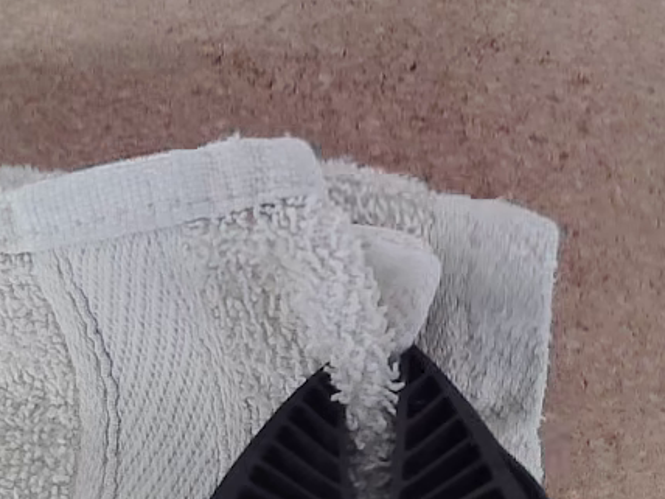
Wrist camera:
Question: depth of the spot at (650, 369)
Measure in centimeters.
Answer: Its depth is about 15.3 centimeters.

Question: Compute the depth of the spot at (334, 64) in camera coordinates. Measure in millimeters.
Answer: 165 millimeters from the camera.

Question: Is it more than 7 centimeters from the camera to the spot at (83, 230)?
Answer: Yes

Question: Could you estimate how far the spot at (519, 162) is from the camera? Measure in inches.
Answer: Roughly 6.4 inches from the viewpoint.

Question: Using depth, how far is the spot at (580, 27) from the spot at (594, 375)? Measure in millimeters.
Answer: roughly 72 millimeters

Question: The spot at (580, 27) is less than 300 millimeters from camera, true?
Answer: Yes

